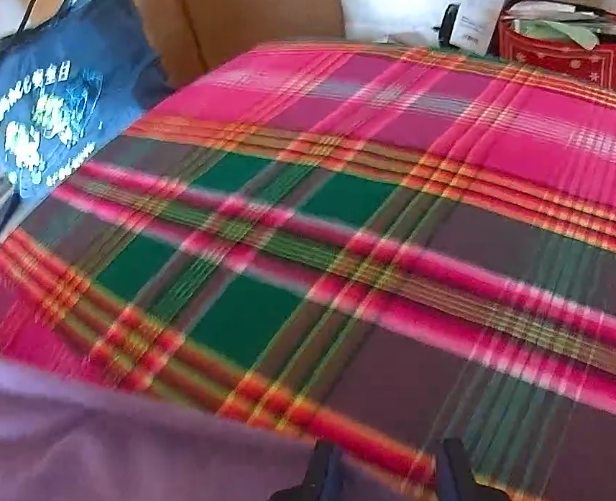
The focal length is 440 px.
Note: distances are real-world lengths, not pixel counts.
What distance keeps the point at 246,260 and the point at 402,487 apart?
0.113 metres

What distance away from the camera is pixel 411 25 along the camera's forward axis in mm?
1125

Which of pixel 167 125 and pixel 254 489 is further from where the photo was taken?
pixel 167 125

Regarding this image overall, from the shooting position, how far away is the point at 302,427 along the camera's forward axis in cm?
13.0

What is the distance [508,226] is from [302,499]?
0.453 ft

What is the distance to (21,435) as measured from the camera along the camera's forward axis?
14.2 centimetres

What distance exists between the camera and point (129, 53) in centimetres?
56.0

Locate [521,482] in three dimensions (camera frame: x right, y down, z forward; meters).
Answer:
(0.059, 0.064, 0.100)

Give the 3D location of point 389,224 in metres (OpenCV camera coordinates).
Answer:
(0.034, -0.011, 0.183)

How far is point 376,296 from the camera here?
15.9 centimetres

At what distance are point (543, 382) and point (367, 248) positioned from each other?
8.6 centimetres

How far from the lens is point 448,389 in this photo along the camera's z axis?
12.7 centimetres

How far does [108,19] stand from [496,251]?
614mm

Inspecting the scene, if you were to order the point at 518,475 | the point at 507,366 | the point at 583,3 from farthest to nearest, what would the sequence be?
1. the point at 583,3
2. the point at 507,366
3. the point at 518,475

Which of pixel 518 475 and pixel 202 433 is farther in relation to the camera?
pixel 202 433

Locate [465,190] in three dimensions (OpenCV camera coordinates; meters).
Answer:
(0.070, -0.029, 0.190)

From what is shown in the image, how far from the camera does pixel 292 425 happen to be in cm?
13.1

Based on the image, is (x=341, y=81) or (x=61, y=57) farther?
(x=61, y=57)

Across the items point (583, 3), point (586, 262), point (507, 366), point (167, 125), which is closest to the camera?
point (507, 366)

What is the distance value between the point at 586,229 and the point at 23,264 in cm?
31.3

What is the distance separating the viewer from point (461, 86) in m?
0.266

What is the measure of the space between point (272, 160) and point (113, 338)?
123mm

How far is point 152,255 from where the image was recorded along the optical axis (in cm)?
20.7
